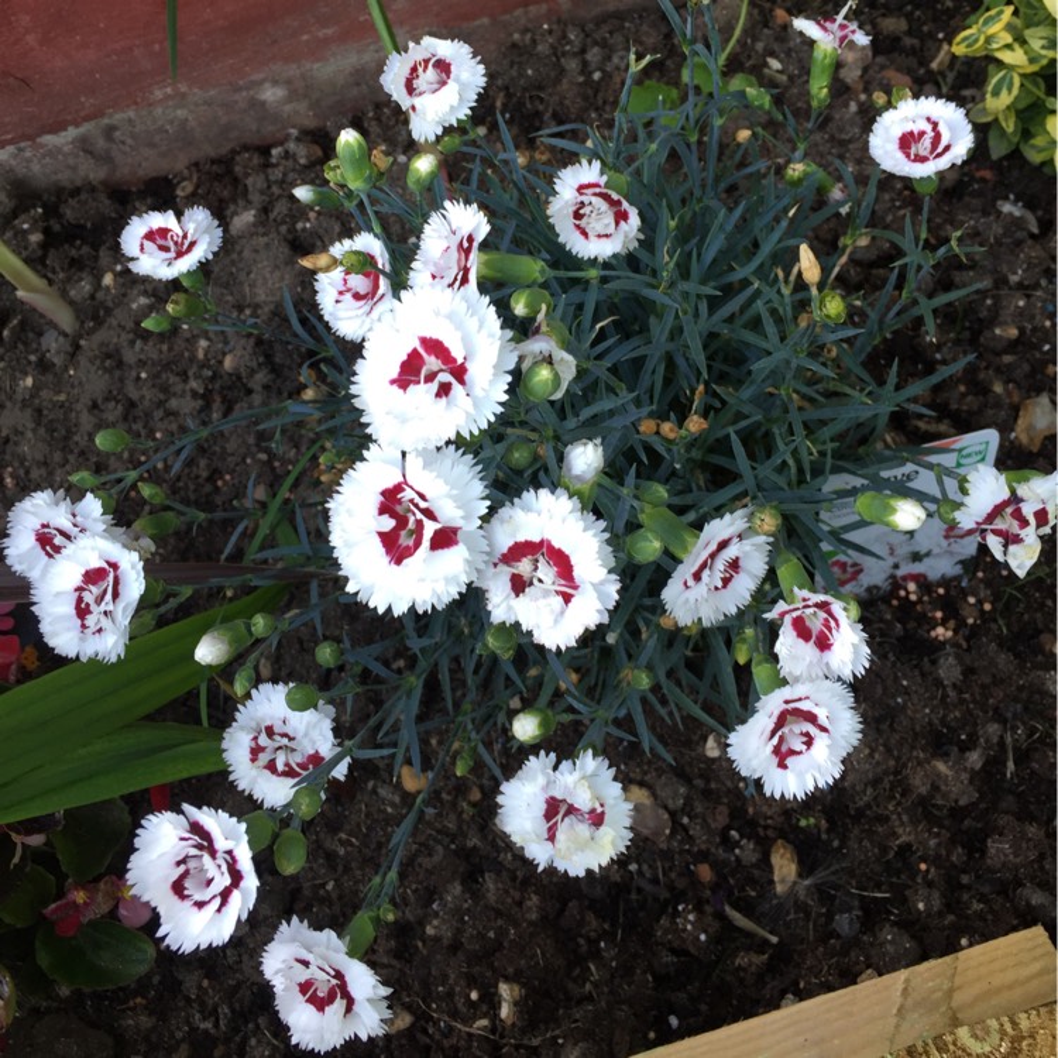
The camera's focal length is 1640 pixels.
Operator: At what distance from the camera does the broad green leaf near 95,954 appear?
[A] 76.1 inches
[B] 39.5 inches
[C] 20.5 inches
[D] 10.6 inches
Robot: [C]
Operator: What is the Euclidean distance between the red flower center near 411,524 and point 2,409?
[A] 11.1 inches
[B] 16.1 inches
Robot: [A]
Operator: The plastic plant tag is less than 30 inches from camera, true?
[A] Yes
[B] No
Robot: [A]
Operator: Between the white and red flower near 409,528 and the broad green leaf near 95,954, what's the distance?
[A] 8.1 inches
[B] 4.4 inches
[C] 2.4 inches
Robot: [A]
Operator: Tell me the distance from the camera to the red flower center near 411,524.
[A] 16.1 inches
[B] 3.8 inches
[C] 7.8 inches
[D] 1.8 inches
Robot: [A]
Operator: How far is the flower bud near 890,511 from where the picture was taken?
[A] 74.3 inches
[B] 45.7 inches
[C] 17.3 inches
[D] 28.2 inches
Robot: [C]
Operator: Distance of the white and red flower near 409,528 from the lens?
[A] 10.0 inches
[B] 16.1 inches
[C] 26.0 inches
[D] 41.8 inches
Robot: [B]
